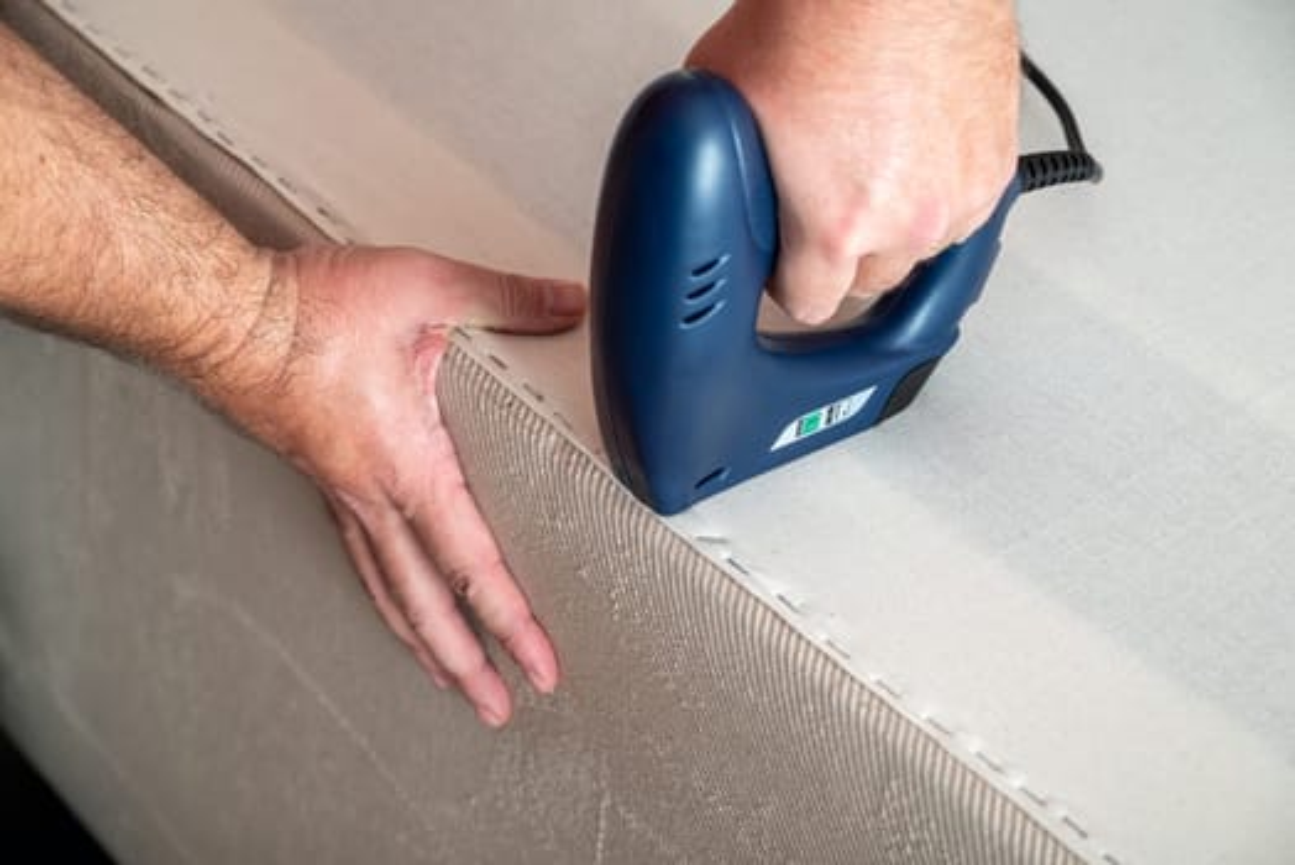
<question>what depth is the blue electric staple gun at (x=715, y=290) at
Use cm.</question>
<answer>75 cm</answer>
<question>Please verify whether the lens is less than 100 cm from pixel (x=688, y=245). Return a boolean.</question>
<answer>true</answer>
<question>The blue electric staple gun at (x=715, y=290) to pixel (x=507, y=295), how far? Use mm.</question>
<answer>121 mm</answer>
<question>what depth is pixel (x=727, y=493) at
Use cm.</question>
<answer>83 cm</answer>
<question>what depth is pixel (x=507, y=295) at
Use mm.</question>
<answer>849 mm</answer>
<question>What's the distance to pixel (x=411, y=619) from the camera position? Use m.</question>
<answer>0.94 m</answer>
